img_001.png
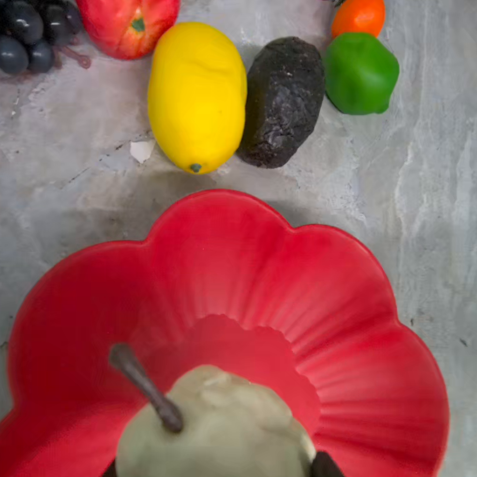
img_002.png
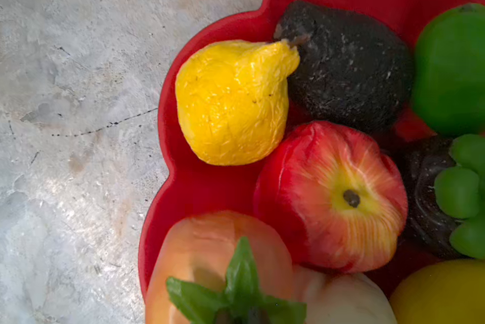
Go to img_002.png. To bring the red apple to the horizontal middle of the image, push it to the left.
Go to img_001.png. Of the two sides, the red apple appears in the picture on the left.
